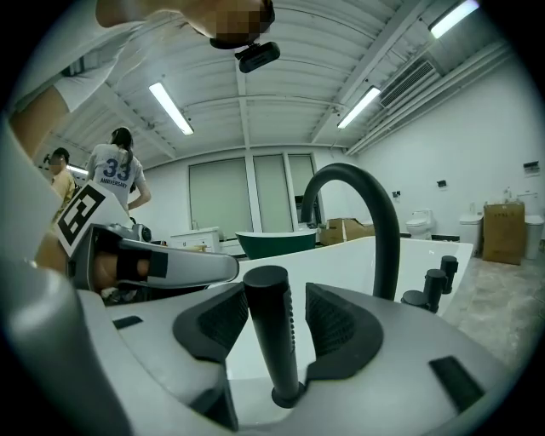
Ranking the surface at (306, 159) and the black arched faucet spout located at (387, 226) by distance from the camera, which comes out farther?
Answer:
surface at (306, 159)
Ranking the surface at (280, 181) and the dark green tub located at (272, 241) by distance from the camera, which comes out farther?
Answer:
surface at (280, 181)
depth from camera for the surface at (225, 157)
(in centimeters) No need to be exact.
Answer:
308
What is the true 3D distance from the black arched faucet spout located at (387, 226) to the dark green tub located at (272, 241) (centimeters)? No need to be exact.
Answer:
159
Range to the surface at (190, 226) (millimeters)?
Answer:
2920
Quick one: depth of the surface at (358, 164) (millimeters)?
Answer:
3462
